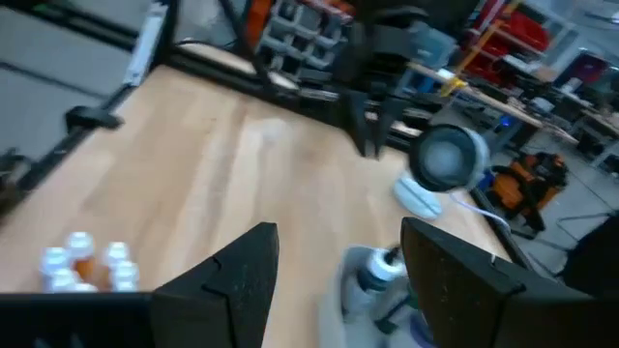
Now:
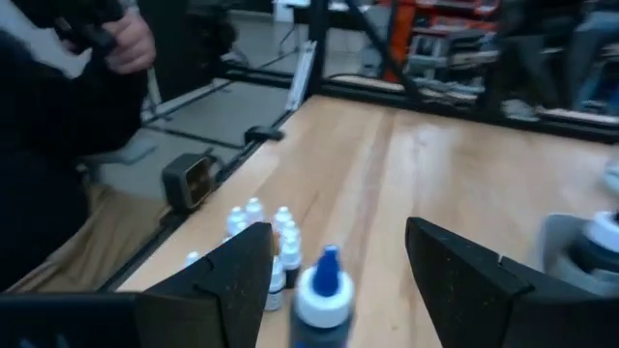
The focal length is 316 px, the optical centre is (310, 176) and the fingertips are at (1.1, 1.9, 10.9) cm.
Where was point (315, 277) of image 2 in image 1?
out of view
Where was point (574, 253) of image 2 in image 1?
[359, 276]
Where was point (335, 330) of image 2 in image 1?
out of view
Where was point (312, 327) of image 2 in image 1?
out of view
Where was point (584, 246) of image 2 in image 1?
[365, 273]
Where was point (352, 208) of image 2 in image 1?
[196, 221]
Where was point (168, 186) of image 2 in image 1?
out of view
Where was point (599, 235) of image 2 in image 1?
[373, 267]
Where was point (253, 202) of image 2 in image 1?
[80, 236]
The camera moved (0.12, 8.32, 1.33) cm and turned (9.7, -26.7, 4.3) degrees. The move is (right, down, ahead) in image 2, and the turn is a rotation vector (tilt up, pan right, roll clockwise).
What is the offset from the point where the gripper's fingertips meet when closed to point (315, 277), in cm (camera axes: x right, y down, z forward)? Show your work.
In image 1: out of view, so can't triangulate
Depth by eye ≈ 14.9 cm
Right of the camera = (x - centre x) × depth / focal length = (315 - 310) × 14.9 / 316 = 0.2 cm
Down from the camera = (y - centre y) × depth / focal length = (277 - 176) × 14.9 / 316 = 4.8 cm
Offset = (right, down, depth) - fingertips = (0.2, 4.8, 14.9) - (1.1, 1.9, 10.9) = (-0.9, 2.9, 4.0) cm
Would the fingertips close on that exact spot? no
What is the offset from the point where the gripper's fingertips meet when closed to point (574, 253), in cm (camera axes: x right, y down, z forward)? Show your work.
In image 1: (359, 276)
Lens distortion: small
With the camera's turn undone = (359, 276) rotated by (-9.7, 26.7, -4.3) degrees = (562, 360)
Disparity in y = 360 - 253 = 107 px
Pixels from centre = 360 - 176 = 184 px
Depth = (focal length × move down - pixels from centre × move ahead) / disparity = (316 × 8.32 - 184 × 1.33) / 107 = (2629.12 - 244.72) / 107 = 2384.4 / 107 = 22.3 cm
Right of the camera ≈ 18.9 cm
Down from the camera ≈ 5.5 cm
Offset = (right, down, depth) - fingertips = (18.9, 5.5, 22.3) - (1.1, 1.9, 10.9) = (17.8, 3.6, 11.4) cm
Would the fingertips close on that exact spot? no
